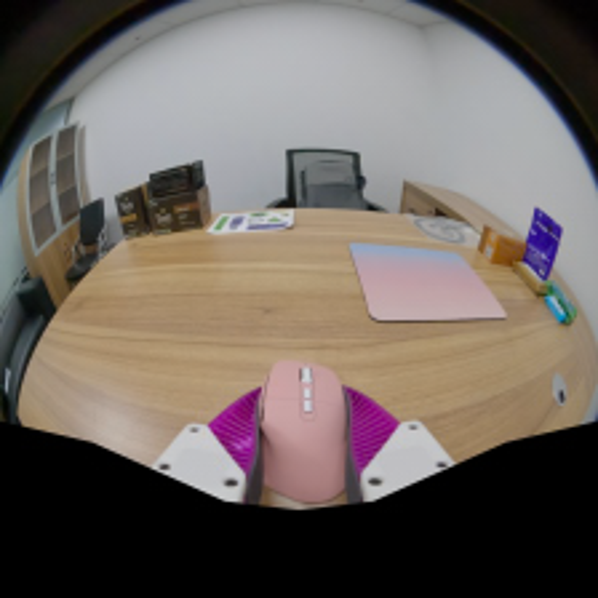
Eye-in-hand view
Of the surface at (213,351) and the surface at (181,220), the surface at (181,220) is higher.
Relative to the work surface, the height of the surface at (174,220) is 3.4 centimetres.
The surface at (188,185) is 11.5 centimetres above the work surface.
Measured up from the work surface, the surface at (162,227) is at 2.1 centimetres.
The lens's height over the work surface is 19.5 centimetres.
